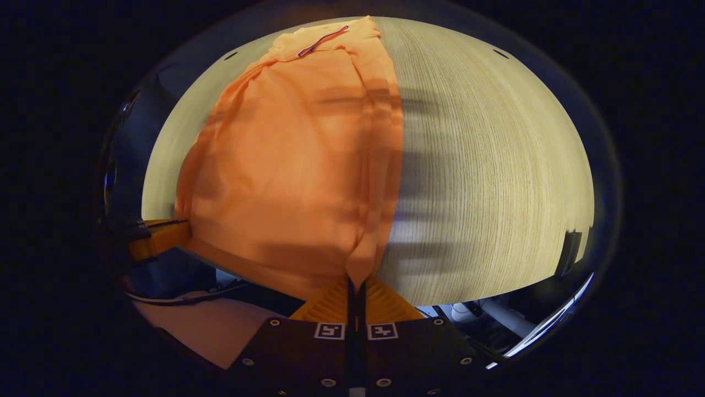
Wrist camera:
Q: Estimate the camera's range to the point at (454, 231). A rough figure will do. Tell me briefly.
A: 0.15m from the camera.
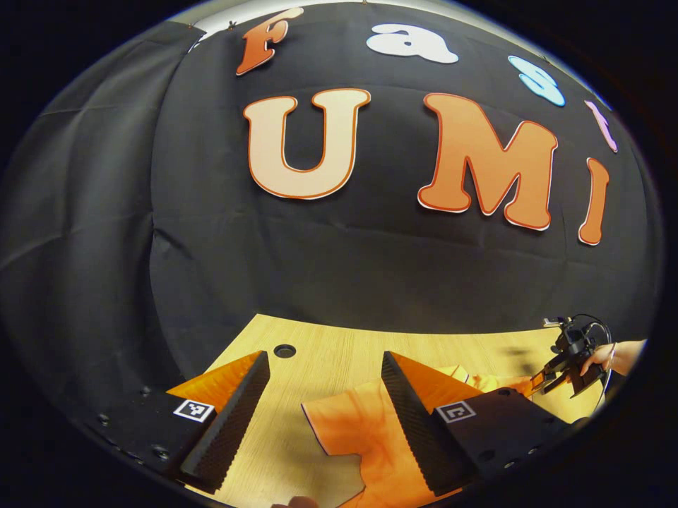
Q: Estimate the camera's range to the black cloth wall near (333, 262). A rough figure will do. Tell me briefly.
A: 0.56m from the camera.
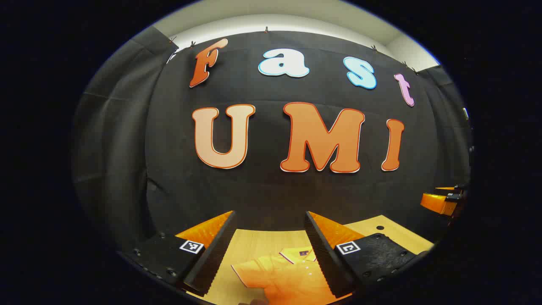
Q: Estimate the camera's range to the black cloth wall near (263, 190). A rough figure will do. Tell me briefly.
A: 0.59m from the camera.
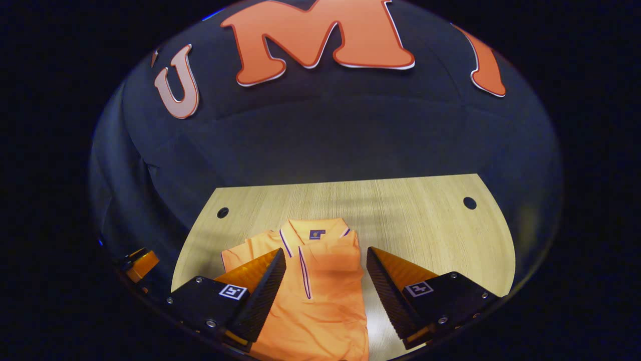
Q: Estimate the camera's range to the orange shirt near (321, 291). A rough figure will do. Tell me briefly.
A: 0.27m from the camera.
